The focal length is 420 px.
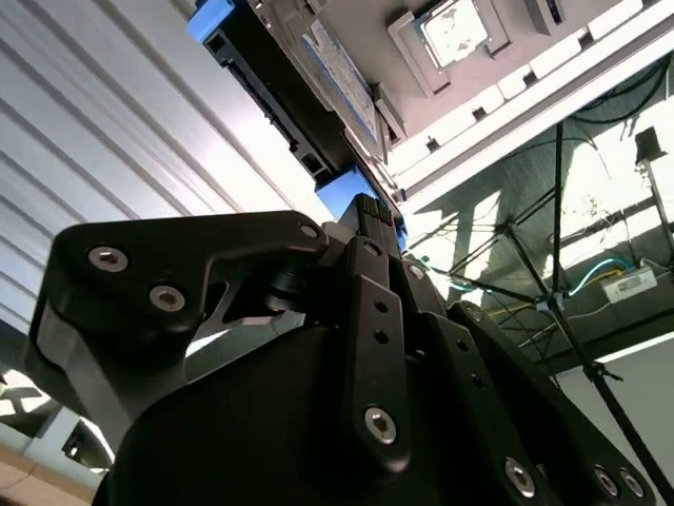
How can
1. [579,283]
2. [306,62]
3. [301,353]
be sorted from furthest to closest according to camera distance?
[579,283]
[306,62]
[301,353]

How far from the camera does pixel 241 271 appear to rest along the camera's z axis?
0.10 meters

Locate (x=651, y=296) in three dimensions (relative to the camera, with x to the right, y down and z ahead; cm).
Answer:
(111.0, 16.1, 144.8)

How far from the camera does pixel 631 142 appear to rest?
116.6 cm

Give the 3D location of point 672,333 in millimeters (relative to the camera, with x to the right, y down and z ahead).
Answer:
(1217, 299, 1489)

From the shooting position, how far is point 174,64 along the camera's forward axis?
294mm

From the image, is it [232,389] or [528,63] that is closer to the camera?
[232,389]

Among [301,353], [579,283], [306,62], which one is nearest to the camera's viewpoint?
[301,353]

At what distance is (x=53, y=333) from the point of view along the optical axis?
0.08 m

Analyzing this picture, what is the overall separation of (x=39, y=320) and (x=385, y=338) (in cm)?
6.7

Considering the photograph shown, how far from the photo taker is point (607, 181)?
48.36 inches

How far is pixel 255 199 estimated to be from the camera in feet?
1.16

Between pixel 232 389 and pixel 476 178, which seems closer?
pixel 232 389

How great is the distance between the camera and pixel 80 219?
0.37m

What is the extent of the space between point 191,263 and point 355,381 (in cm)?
4.0

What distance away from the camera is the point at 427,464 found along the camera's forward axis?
7.0 cm

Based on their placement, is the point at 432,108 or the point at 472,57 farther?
the point at 432,108

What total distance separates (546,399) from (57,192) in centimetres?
39.4

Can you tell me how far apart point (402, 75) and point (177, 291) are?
25.7 cm

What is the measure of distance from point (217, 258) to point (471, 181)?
4.081 feet

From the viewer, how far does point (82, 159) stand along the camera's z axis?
33.5 centimetres

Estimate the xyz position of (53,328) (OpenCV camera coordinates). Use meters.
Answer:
(-0.052, 0.014, 0.075)

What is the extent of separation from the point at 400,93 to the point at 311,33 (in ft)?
0.36
